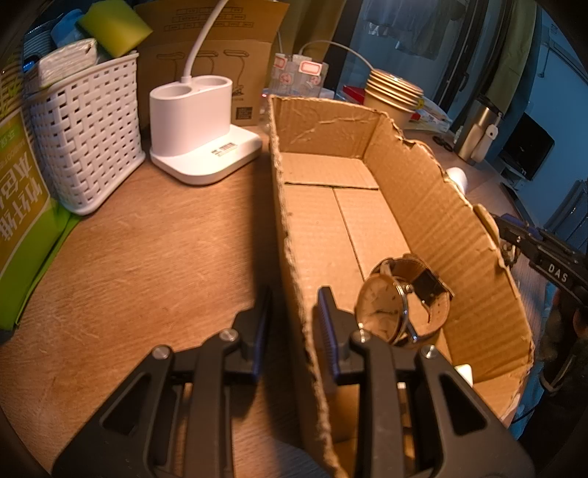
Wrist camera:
### Is the surface at x=273, y=370 more remote from the camera than the surface at x=148, y=225? True or false?
false

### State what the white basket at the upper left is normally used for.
storing small items

### How far back from the lens is the cardboard box seen at x=423, y=191? Roughly is fine.
The cardboard box seen at x=423, y=191 sits about 16 cm away.

### I need to know which is nearer the camera, the surface at x=254, y=181 or the surface at x=424, y=77.
The surface at x=254, y=181 is closer to the camera.

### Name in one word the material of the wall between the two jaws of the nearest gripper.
cardboard

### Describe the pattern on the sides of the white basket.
rows of small holes

